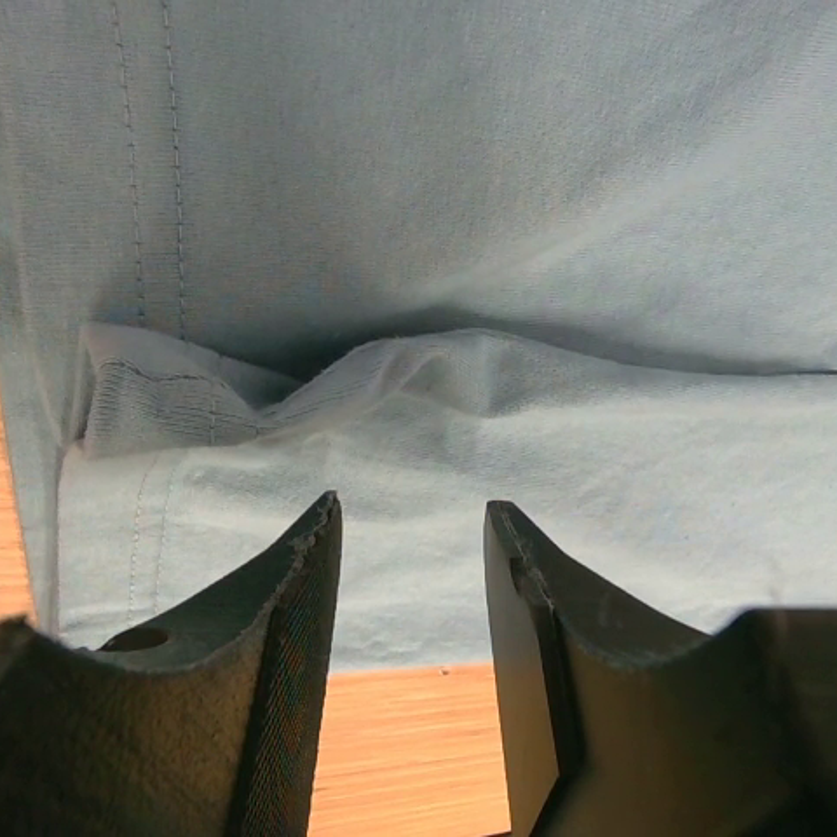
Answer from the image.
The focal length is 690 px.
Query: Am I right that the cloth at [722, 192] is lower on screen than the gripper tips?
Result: no
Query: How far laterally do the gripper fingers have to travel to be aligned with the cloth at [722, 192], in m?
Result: 0.062m right
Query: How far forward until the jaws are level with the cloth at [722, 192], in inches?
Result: 1.6in
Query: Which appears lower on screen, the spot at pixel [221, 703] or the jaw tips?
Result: the spot at pixel [221, 703]
